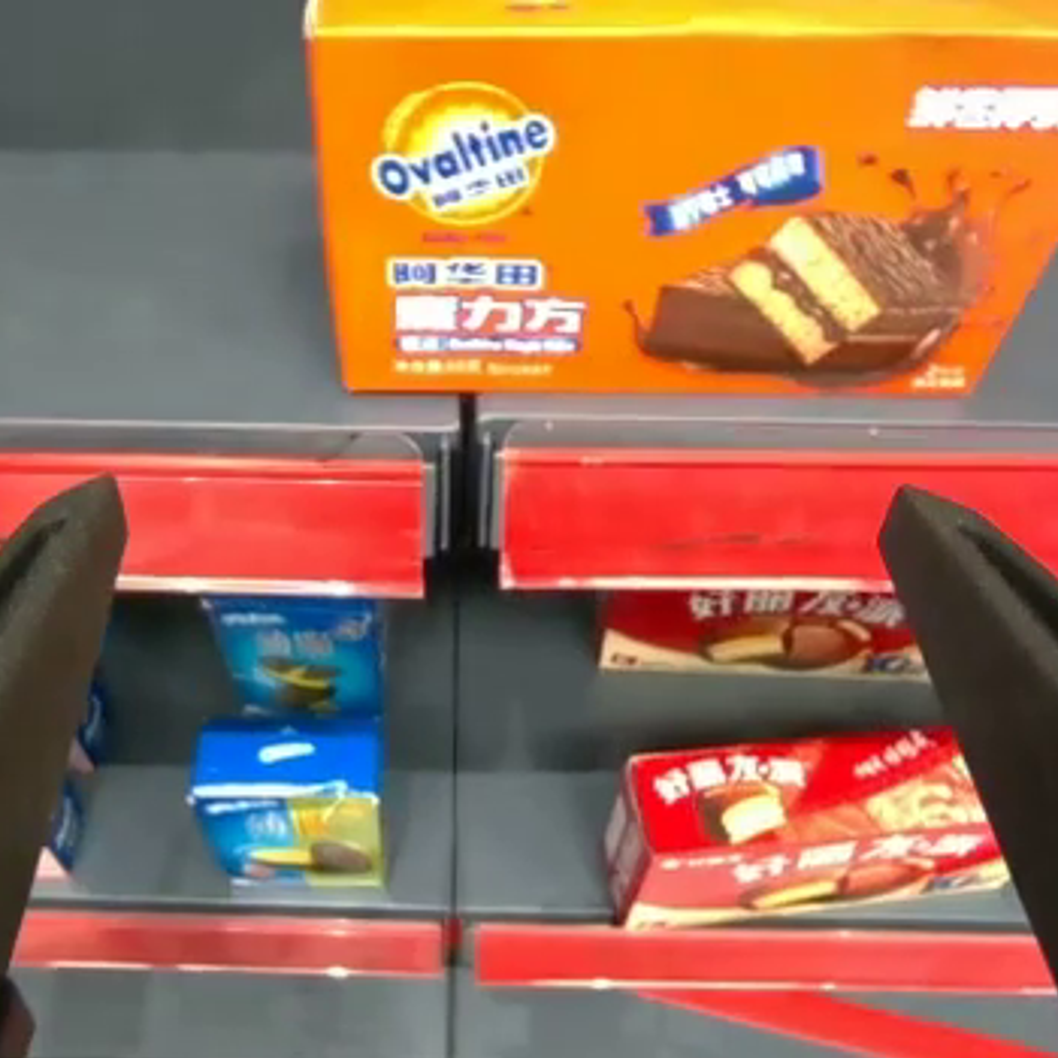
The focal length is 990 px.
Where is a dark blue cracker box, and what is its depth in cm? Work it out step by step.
Pixel: (285, 772)
Edges: (191, 802), (379, 802)
Size in pixels = 379 - 191 = 188 px
Physical size ≈ 10.0 cm
Distance from the camera = focal length × physical size / size in pixels = 990 × 10.0 / 188 = 52.7 cm
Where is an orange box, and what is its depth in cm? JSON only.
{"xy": [675, 194], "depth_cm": 23.6}
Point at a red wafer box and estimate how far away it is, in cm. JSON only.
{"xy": [790, 826], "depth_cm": 52.5}
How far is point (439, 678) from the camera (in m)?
0.70
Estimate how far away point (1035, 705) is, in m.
0.09
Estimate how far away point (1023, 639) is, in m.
0.09
